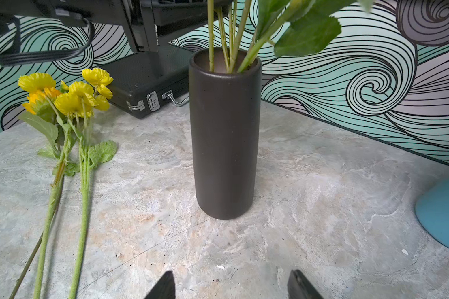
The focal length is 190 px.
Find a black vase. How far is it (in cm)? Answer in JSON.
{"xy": [224, 95], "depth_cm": 18.7}
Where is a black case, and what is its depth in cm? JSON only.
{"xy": [147, 73], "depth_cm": 52.8}
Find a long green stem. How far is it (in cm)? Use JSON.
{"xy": [210, 52], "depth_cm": 18.9}
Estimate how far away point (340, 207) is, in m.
0.348
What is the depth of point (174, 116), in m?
0.514
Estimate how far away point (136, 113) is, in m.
0.485
